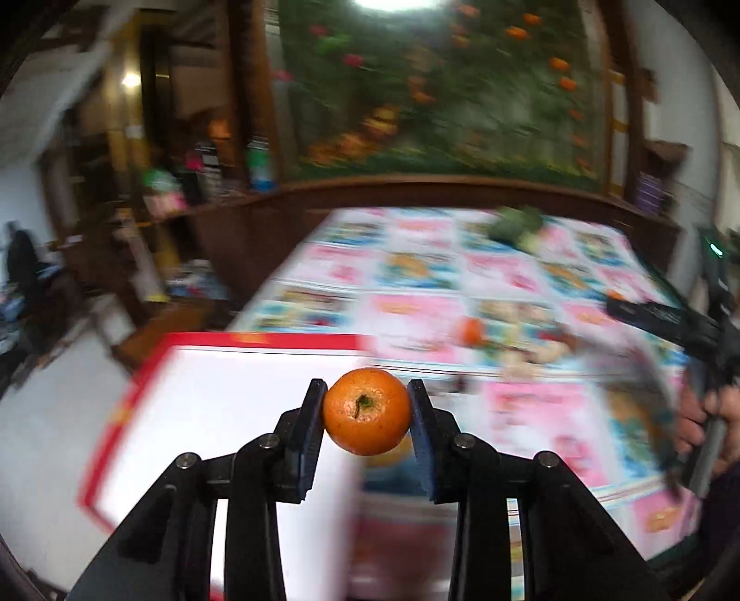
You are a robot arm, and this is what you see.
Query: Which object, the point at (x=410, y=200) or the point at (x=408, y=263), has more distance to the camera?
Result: It would be the point at (x=410, y=200).
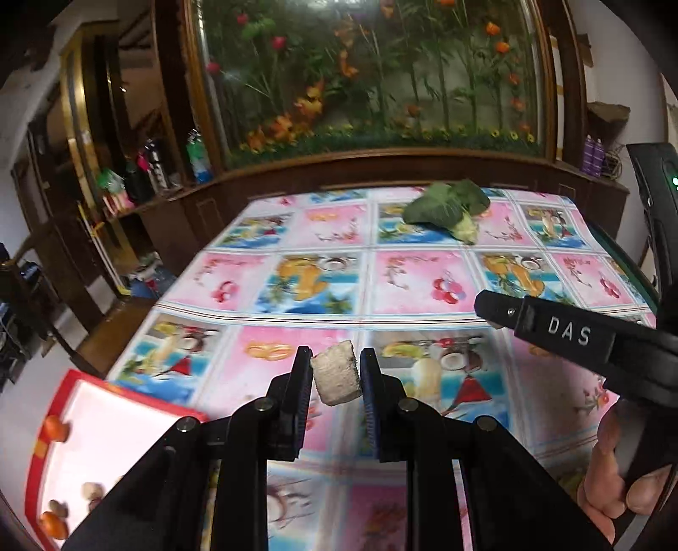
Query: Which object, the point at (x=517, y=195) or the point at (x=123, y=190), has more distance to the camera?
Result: It would be the point at (x=123, y=190).
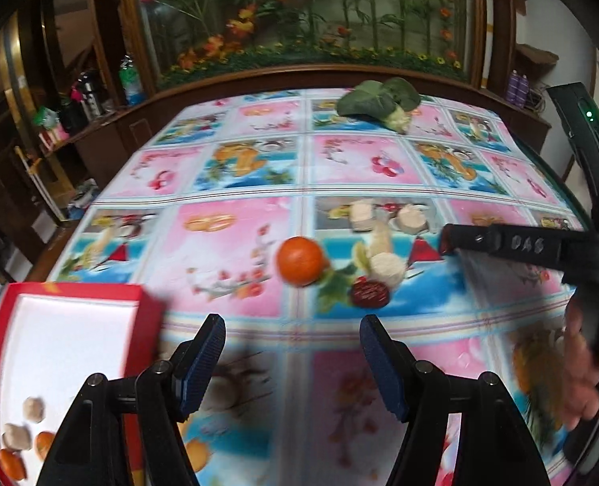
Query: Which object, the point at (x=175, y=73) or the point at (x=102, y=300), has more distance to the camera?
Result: It would be the point at (x=175, y=73).
